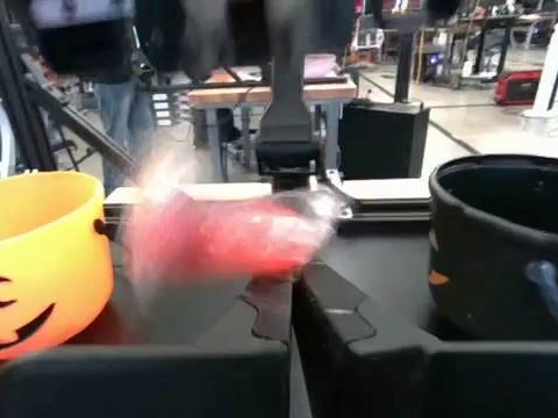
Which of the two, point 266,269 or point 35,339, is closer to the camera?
point 266,269

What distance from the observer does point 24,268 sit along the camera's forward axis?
0.939 ft

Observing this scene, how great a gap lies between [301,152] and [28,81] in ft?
1.194

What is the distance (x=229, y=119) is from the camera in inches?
73.03

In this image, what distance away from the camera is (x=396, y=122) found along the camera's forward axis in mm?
2342

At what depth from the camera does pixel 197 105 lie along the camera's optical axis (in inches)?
68.33

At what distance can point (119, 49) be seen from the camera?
164 millimetres

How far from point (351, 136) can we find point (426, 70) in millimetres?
3013

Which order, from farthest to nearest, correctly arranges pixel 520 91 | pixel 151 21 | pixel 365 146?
pixel 520 91
pixel 365 146
pixel 151 21

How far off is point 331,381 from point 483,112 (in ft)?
16.046

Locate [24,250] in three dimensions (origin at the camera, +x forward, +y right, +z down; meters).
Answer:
(0.280, -0.198, 0.032)

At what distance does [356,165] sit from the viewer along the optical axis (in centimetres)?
243.8

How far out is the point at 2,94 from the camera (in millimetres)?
465

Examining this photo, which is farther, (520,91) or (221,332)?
(520,91)

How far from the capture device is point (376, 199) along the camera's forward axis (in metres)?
0.584

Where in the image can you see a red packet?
(228, 237)

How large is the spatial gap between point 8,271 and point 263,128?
12.49 inches

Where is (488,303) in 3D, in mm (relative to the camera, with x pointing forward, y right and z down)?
(304, 161, 73)
